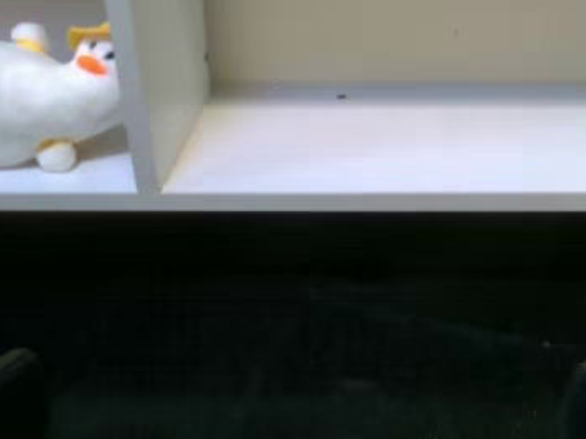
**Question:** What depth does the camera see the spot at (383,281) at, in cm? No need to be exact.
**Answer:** Approx. 38 cm

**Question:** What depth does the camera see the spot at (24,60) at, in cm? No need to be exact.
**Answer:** Approx. 32 cm

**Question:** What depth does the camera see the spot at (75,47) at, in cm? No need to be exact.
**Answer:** Approx. 34 cm

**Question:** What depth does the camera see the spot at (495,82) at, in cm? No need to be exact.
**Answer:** Approx. 47 cm

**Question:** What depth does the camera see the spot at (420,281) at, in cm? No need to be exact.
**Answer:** Approx. 38 cm

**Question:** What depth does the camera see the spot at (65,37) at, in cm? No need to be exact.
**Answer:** Approx. 43 cm

